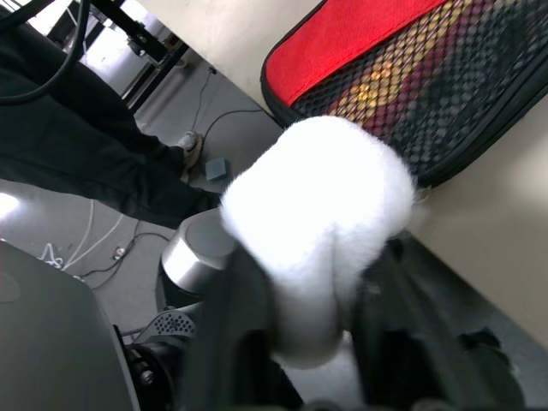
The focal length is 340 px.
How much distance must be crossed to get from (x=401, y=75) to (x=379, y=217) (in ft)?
0.42

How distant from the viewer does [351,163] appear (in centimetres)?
6.6

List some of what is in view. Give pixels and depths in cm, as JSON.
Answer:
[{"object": "white padded cover", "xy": [316, 247], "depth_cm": 6.2}]

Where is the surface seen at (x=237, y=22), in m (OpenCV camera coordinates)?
(-0.025, -0.140, 0.257)

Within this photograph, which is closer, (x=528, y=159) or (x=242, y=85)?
(x=528, y=159)

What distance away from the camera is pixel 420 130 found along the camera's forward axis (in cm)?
15.3

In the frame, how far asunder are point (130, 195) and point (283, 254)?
93.9cm

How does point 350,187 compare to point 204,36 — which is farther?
point 204,36

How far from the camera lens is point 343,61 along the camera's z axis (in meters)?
0.18

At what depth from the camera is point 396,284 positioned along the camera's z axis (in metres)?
0.06

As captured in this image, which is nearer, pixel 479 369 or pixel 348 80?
pixel 479 369

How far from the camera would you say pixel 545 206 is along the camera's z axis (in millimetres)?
131

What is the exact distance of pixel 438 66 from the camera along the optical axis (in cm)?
15.8

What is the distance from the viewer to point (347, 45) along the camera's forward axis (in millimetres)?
180

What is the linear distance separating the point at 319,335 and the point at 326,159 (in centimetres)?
3.6

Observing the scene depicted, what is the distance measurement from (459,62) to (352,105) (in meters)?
0.05

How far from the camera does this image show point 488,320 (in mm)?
131

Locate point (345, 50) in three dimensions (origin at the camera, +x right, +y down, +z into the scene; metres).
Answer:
(0.040, -0.083, 0.180)
